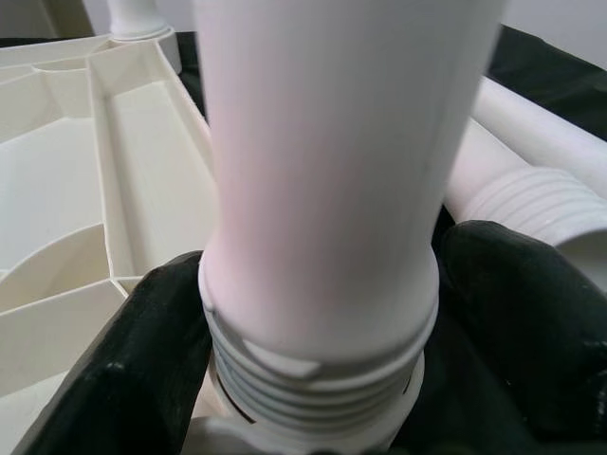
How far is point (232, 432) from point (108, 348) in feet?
0.096

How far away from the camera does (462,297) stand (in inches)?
3.41

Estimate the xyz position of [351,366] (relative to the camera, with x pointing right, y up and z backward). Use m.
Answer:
(0.007, -0.022, -0.058)

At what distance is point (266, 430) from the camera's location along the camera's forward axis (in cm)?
6.9

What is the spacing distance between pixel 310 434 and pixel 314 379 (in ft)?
0.050

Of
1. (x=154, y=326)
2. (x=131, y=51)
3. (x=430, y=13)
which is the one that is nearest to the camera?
(x=430, y=13)

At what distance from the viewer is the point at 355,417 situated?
6.5 cm

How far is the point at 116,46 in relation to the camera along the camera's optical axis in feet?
1.116

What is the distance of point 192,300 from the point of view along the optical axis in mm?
71

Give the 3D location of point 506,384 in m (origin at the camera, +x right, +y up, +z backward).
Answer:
(0.037, -0.029, -0.068)

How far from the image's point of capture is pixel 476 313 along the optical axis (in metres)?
0.076

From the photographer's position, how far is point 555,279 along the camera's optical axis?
6.3cm

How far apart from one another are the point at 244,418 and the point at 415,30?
70 millimetres

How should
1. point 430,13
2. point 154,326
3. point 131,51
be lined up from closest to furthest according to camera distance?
point 430,13 → point 154,326 → point 131,51

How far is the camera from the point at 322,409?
0.062m

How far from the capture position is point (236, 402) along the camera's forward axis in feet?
0.233

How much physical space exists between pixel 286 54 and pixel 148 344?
4.8 centimetres

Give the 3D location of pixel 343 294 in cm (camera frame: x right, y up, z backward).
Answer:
(0.6, -1.0, -5.4)

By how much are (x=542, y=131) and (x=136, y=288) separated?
216 mm

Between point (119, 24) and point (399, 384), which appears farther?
point (119, 24)

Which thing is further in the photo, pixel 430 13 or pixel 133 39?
pixel 133 39
